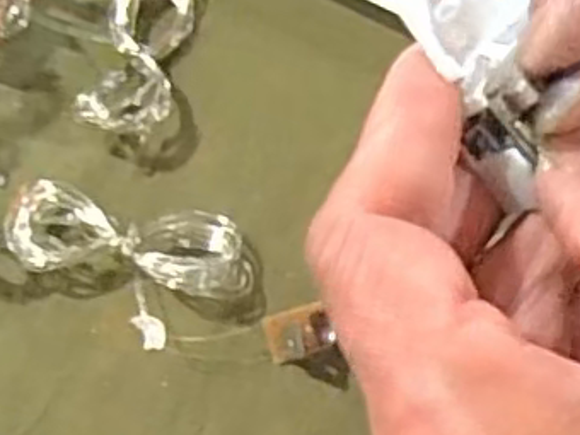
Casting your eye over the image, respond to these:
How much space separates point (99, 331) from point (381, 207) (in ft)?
0.29

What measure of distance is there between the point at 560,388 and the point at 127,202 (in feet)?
0.42

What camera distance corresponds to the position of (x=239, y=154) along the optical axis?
0.23m

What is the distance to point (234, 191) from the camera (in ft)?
0.73

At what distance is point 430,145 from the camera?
160 mm

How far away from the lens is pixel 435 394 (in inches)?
4.93

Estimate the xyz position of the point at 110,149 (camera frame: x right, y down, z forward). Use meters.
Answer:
(-0.042, -0.016, 0.235)

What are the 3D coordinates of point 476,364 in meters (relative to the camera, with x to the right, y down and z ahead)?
(0.024, 0.019, 0.125)

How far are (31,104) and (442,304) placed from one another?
0.14m

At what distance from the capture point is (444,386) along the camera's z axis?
0.12 m

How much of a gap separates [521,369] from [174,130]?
0.424 ft

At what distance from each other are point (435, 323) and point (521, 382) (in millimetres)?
14

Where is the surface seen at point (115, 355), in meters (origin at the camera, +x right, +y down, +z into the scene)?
(-0.037, 0.030, 0.211)

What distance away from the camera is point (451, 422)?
0.402ft

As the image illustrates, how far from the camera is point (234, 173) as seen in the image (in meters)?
0.23

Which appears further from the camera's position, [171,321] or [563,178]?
[171,321]

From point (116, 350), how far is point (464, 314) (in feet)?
0.33

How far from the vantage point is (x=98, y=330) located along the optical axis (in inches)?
8.45

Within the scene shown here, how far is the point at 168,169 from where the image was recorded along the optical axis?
0.757 ft
